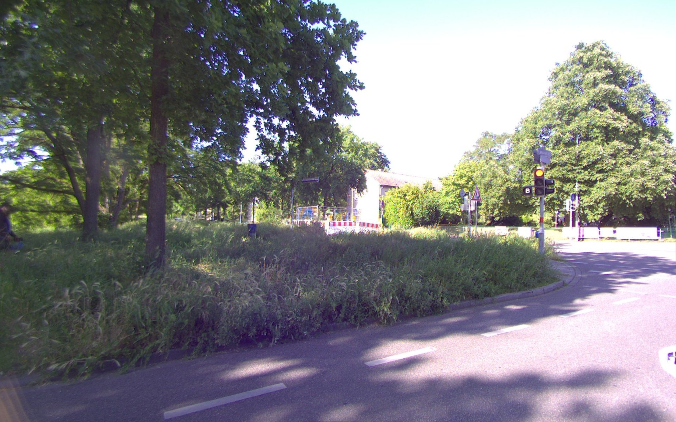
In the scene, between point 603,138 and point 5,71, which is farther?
point 603,138

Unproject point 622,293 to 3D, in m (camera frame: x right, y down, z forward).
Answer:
(5.93, 1.61, 7.30)

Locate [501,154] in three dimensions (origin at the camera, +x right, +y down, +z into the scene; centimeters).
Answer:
(2538, -903, 5483)

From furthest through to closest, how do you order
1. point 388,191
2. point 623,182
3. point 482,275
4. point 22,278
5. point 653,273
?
point 388,191 → point 623,182 → point 653,273 → point 482,275 → point 22,278

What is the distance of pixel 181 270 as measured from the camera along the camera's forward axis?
5.92m

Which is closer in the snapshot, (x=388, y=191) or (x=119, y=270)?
(x=119, y=270)

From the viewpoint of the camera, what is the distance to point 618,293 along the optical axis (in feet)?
23.4

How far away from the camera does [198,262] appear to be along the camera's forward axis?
644cm

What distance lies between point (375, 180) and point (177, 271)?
53682mm

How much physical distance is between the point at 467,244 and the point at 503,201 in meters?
29.4

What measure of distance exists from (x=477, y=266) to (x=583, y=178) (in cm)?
2818

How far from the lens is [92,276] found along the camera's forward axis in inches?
221

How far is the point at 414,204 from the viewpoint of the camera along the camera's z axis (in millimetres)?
47565

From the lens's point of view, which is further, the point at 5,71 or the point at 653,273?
the point at 653,273

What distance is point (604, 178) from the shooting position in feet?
83.9

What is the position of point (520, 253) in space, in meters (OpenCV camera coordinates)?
(4.42, 0.94, 8.52)

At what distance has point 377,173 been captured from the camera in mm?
61243

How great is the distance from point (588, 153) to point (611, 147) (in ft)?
5.75

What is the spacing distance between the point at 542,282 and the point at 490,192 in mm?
27069

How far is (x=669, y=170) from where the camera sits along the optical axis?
84.8 feet

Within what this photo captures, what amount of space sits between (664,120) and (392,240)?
1271 inches

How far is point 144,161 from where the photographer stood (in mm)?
5474

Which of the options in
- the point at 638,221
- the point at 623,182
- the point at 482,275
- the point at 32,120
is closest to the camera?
the point at 482,275
